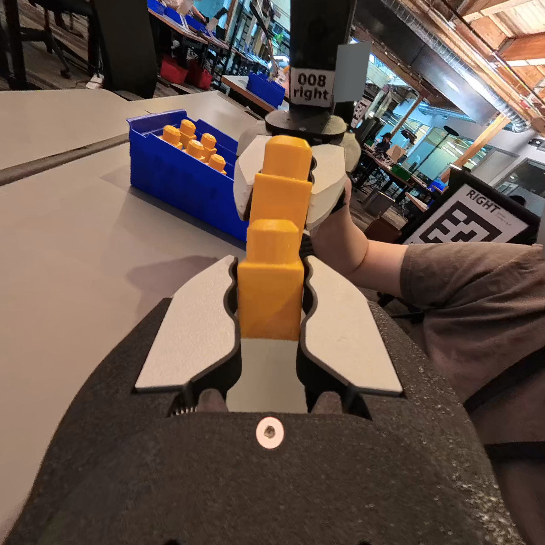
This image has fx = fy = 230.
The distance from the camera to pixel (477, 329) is 338 mm.
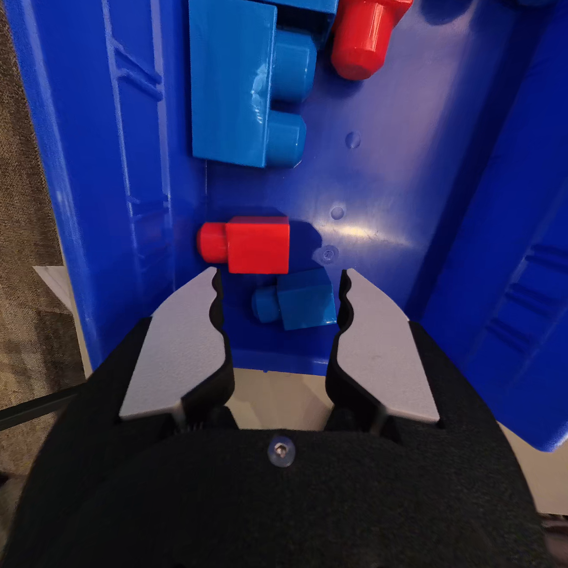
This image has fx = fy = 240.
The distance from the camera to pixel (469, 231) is 166 mm.
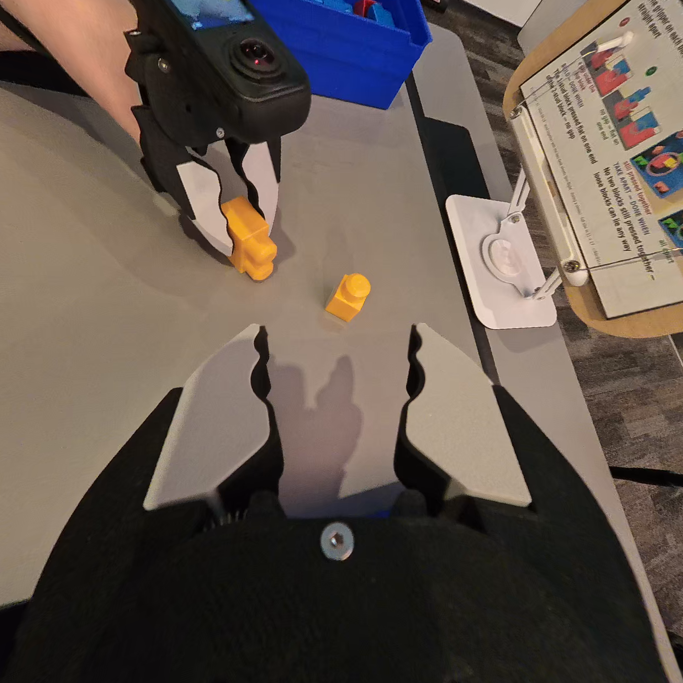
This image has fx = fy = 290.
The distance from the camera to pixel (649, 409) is 1634 mm.
